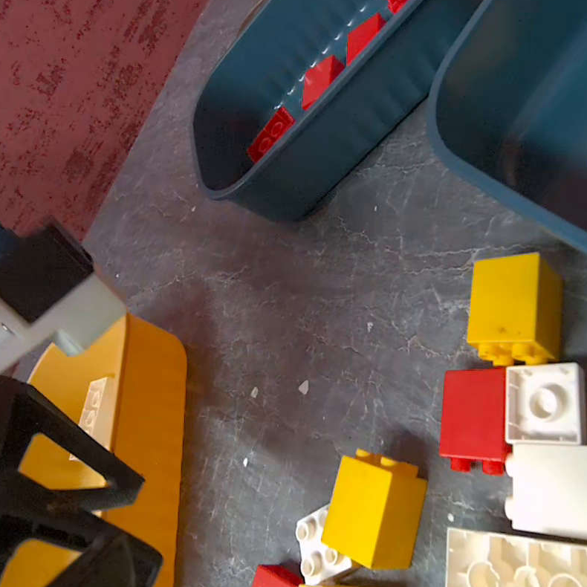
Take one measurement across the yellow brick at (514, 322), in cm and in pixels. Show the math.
Real size ≈ 4.5 cm
Opposite edges: (513, 362), (516, 255)
Size in the image = √((516 − 513)² + (362 − 255)²) = 107 px
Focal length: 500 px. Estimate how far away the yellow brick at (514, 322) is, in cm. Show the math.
Depth = focal length × real size / size in the image = 500 × 4.5 / 107 = 21.0 cm
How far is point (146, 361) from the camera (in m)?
0.368
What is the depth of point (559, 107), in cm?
27.3
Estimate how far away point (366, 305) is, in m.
0.315
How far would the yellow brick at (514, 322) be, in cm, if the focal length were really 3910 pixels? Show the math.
Depth = focal length × real size / size in the image = 3910 × 4.5 / 107 = 164.4 cm
